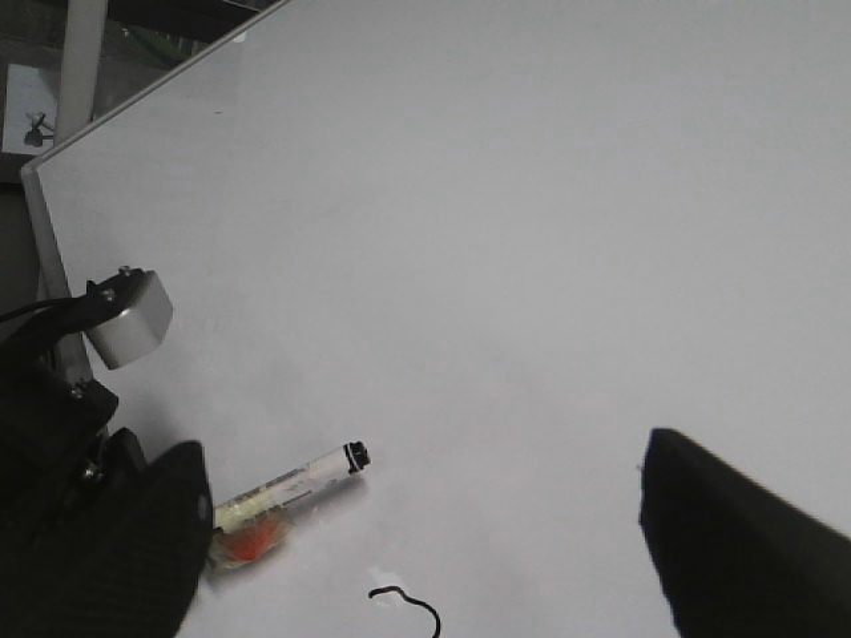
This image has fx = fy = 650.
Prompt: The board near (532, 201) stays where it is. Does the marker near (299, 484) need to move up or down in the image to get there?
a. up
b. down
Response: a

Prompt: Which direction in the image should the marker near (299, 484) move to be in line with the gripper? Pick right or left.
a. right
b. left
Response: a

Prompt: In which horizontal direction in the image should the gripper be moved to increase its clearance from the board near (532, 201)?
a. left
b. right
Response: a

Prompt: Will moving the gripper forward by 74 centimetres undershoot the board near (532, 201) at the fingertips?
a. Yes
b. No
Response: b

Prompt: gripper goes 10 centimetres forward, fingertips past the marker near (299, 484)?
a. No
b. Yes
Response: a

